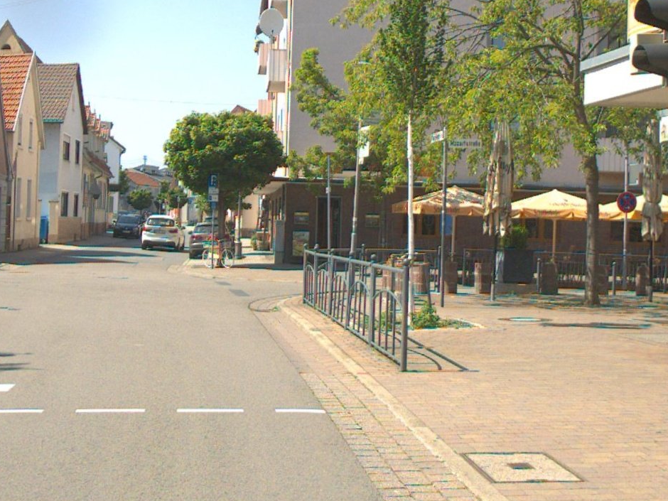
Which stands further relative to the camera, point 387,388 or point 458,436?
point 387,388

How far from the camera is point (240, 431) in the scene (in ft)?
25.7

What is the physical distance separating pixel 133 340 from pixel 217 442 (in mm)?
6920

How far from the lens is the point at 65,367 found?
455 inches

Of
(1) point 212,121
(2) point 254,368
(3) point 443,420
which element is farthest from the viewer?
(1) point 212,121

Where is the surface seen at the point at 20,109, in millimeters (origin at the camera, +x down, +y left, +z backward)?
(-5294, 12386, -44372)

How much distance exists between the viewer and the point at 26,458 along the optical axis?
6905mm

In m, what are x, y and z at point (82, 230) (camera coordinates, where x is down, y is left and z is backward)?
(-1.10, 14.58, -65.71)

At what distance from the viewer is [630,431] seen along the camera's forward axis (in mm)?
8060

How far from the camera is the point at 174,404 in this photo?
895 centimetres

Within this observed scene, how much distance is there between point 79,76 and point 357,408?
180ft

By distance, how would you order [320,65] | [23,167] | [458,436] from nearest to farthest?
1. [458,436]
2. [320,65]
3. [23,167]

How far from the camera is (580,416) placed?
8558mm

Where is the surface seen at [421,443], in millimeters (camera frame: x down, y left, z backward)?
(1207, -573, -7691)

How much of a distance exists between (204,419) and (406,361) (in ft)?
10.7

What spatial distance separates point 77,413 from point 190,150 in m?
29.9

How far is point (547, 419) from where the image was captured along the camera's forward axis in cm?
847

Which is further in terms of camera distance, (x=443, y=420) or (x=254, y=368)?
(x=254, y=368)

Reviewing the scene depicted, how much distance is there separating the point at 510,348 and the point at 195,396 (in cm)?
469

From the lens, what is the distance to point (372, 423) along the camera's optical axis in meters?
8.34

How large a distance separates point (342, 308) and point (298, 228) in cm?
2475

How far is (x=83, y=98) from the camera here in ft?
206

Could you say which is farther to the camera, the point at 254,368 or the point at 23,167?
the point at 23,167
